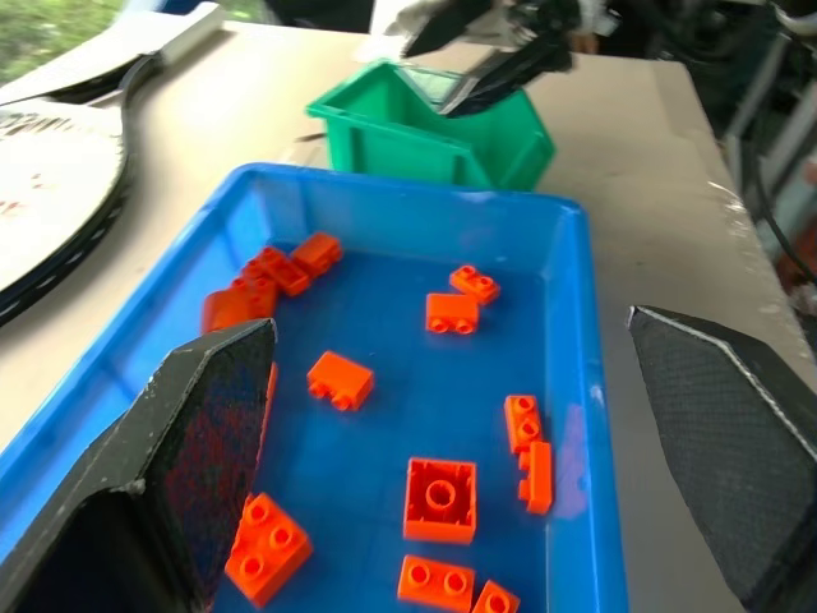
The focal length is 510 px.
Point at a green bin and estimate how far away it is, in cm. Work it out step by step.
Pixel: (383, 141)
Endpoints: (306, 109), (550, 138)
Size in pixels = √((550 − 306)² + (138 − 109)²) = 246 px
Real size ≈ 18.1 cm
Depth = focal length × real size ÷ size in pixels = 510 × 18.1 ÷ 246 = 37.5 cm
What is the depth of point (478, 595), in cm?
20.6
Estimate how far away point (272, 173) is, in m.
0.334
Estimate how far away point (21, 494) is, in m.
0.192
